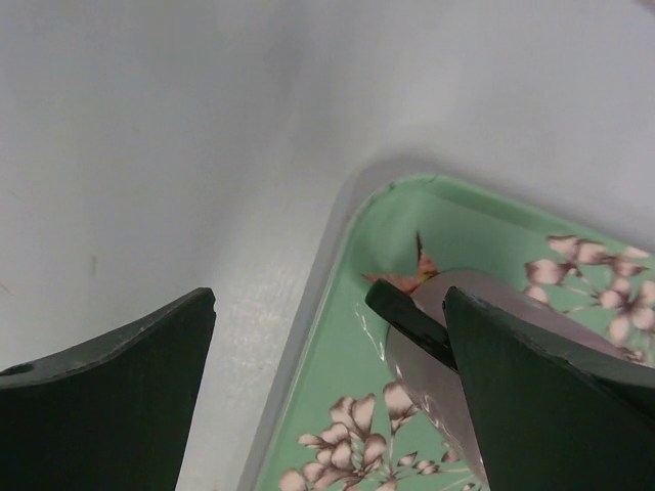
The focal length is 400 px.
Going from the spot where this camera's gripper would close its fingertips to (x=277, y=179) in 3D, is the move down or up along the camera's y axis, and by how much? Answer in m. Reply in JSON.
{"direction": "up", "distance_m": 0.051}

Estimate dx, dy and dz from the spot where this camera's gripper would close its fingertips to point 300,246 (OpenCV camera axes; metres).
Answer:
(-0.015, -0.018, 0.059)

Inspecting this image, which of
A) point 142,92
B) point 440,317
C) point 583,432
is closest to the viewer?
point 583,432

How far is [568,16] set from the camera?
0.217 m

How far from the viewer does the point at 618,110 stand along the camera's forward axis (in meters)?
0.241

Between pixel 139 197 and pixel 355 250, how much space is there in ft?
0.355

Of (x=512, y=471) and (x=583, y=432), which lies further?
(x=512, y=471)

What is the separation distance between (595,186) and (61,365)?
0.284 meters

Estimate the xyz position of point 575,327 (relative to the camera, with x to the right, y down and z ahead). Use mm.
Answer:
(108, 35, 175)

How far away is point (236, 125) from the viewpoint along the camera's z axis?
0.186 meters

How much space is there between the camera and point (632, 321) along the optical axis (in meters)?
0.284

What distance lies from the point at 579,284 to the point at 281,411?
207mm

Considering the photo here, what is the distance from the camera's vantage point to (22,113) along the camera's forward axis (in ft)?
0.534

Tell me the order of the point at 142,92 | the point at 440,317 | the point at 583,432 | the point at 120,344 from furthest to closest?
the point at 440,317, the point at 142,92, the point at 120,344, the point at 583,432

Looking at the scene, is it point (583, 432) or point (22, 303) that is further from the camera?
point (22, 303)

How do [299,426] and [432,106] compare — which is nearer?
[432,106]

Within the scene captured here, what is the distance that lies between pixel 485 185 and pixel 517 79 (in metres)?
0.060

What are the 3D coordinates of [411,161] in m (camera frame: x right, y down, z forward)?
(0.042, -0.046, 0.212)

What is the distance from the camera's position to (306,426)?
0.235 meters

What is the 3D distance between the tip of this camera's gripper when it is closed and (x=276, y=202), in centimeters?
6.9

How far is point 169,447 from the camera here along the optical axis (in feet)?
0.352

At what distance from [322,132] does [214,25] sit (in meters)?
0.066

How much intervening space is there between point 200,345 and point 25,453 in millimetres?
71

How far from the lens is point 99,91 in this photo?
0.551 ft

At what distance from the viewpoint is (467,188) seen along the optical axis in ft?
0.720

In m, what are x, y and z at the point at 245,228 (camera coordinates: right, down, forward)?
(-0.043, -0.010, 0.199)

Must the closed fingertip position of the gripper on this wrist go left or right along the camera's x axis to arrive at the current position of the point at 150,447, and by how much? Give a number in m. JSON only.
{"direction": "left", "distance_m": 0.043}
